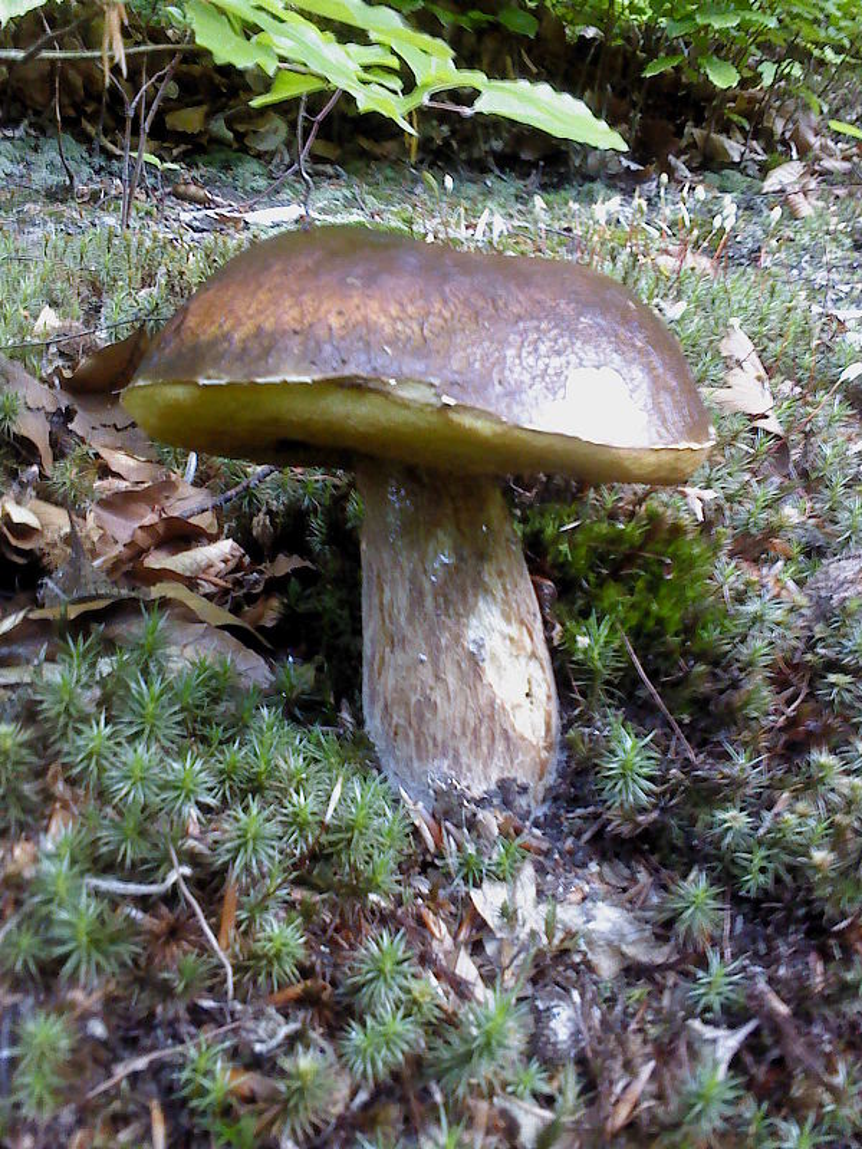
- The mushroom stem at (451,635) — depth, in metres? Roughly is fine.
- It's roughly 0.35 m from the lens.
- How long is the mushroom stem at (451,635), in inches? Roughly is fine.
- My estimate is 4 in.
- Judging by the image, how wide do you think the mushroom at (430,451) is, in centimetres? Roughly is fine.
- My estimate is 15 cm.
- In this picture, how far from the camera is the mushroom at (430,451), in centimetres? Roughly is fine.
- Approximately 31 cm.
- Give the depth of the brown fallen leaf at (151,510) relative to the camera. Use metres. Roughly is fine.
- 0.42 m, roughly.
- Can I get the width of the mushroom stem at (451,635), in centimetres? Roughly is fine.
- My estimate is 5 cm.
